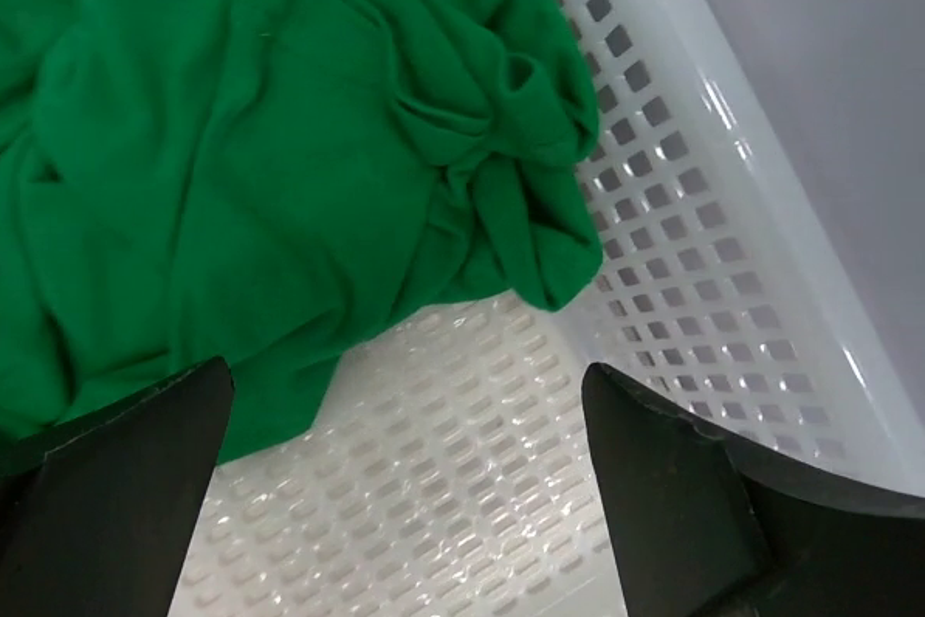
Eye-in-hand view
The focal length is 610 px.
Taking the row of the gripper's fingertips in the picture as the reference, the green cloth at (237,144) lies above it.
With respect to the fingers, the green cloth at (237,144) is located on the left.
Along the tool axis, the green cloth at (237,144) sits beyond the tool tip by 2.9 in.
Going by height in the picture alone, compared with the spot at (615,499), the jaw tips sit higher.
